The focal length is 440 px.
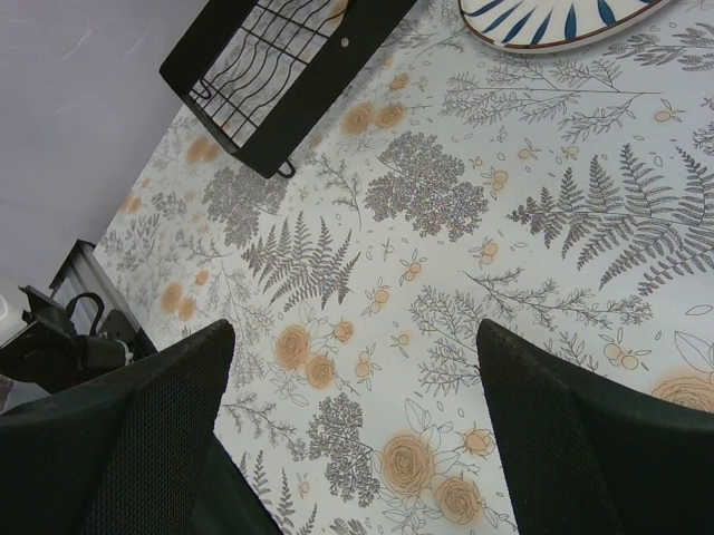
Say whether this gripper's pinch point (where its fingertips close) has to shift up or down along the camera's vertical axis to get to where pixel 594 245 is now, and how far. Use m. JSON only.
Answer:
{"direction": "up", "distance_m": 0.036}

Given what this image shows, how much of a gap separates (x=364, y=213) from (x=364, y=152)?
0.069 meters

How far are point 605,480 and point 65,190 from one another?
79.6 centimetres

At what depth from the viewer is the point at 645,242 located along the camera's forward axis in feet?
0.871

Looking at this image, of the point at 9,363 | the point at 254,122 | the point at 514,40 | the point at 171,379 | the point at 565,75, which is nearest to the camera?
the point at 171,379

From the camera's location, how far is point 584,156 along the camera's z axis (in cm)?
30.4

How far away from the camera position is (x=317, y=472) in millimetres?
339

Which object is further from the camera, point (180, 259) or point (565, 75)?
point (180, 259)

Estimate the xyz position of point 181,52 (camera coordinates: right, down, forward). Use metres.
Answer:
(-0.240, -0.299, 0.592)

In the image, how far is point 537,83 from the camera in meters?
0.345

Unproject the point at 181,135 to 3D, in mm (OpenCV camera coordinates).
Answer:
(-264, -206, 653)

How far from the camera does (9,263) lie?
0.670m

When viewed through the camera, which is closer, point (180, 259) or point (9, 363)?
point (9, 363)

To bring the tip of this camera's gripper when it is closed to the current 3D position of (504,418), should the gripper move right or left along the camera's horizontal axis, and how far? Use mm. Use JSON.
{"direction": "right", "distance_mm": 42}

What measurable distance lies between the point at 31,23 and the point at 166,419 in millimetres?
703

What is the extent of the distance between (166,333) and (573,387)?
499 mm

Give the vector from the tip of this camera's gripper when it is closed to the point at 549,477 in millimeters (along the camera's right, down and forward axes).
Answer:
(42, 24, -57)

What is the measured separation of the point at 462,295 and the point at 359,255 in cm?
10.4

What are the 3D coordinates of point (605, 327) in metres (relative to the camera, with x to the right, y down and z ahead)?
(0.150, 0.033, 0.263)

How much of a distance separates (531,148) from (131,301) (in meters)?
0.513

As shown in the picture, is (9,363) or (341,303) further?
(9,363)

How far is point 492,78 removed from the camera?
14.57 inches

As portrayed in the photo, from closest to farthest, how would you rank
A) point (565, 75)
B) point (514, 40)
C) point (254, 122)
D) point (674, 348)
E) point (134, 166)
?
point (674, 348), point (565, 75), point (514, 40), point (254, 122), point (134, 166)

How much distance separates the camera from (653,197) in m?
0.271

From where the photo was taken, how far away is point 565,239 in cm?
29.3

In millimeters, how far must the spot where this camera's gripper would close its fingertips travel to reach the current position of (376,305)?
211

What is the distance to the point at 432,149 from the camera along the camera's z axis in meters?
0.380
